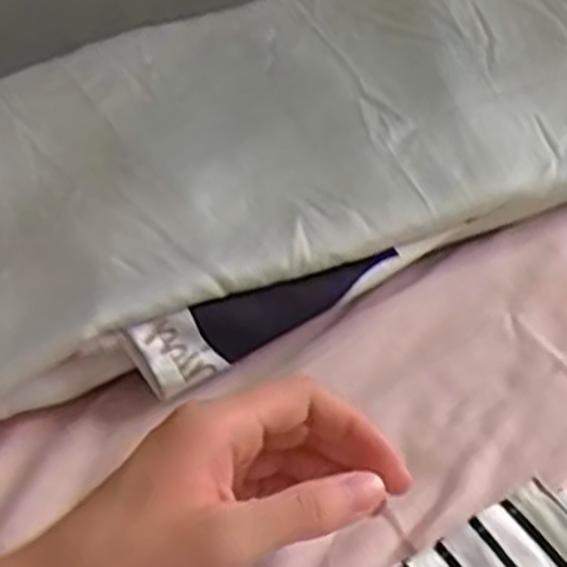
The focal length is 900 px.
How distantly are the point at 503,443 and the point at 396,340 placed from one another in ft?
0.32

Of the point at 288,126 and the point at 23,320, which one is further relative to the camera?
the point at 288,126

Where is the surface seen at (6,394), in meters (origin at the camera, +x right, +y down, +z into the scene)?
(-0.138, 0.058, 0.478)

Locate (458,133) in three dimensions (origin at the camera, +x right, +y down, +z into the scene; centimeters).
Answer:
(10.8, -9.2, 56.4)

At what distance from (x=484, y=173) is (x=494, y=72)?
104mm

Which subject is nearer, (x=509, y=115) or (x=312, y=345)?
(x=312, y=345)

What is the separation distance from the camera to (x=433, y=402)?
1.551 feet

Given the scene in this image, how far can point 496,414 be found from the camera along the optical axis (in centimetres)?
46.0

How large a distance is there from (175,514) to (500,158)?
334 millimetres

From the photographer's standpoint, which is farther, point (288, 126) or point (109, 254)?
point (288, 126)

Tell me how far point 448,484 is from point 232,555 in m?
0.16

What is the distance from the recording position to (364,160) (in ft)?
1.85

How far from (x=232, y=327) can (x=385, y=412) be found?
0.323 ft

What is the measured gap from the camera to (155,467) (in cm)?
31.6

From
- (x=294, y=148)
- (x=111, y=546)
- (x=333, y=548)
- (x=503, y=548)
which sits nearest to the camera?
(x=111, y=546)

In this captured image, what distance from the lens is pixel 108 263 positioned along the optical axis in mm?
498

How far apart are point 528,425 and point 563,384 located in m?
0.04

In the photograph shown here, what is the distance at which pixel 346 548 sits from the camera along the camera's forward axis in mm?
407

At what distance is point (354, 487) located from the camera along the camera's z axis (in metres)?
0.33

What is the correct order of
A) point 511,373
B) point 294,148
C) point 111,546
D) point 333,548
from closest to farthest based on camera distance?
point 111,546
point 333,548
point 511,373
point 294,148

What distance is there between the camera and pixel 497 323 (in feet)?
1.68

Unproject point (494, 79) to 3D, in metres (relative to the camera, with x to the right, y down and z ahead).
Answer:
(0.139, -0.133, 0.603)

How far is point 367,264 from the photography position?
1.726ft
